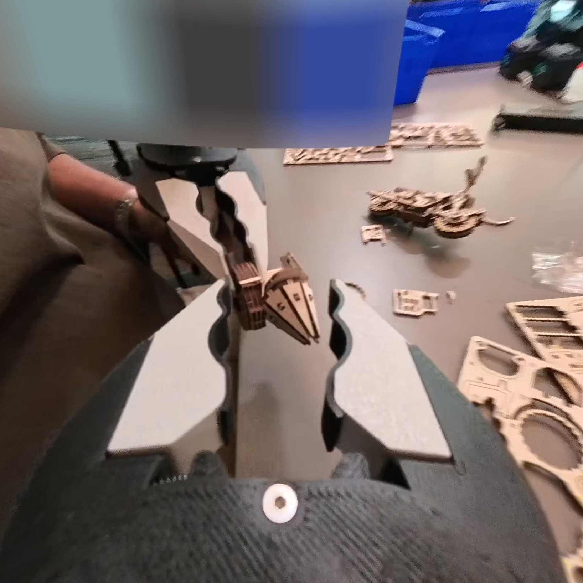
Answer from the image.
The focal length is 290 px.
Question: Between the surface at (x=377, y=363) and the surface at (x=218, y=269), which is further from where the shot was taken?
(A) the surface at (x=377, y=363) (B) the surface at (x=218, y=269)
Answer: B

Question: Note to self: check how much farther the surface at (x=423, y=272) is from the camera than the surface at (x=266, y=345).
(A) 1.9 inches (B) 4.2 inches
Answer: A

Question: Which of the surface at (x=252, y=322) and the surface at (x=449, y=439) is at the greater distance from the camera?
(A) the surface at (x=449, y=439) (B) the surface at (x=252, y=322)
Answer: B

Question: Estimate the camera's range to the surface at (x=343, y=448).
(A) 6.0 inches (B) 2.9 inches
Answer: B

